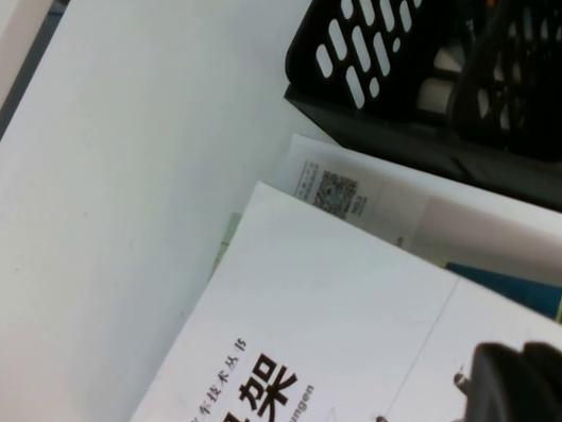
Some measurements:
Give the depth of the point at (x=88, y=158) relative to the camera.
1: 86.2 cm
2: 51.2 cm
2

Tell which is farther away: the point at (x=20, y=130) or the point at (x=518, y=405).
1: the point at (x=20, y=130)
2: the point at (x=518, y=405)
1

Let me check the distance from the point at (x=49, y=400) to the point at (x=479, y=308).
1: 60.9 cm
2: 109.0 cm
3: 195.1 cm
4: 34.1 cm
4

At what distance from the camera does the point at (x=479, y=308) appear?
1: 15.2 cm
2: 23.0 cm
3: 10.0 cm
2

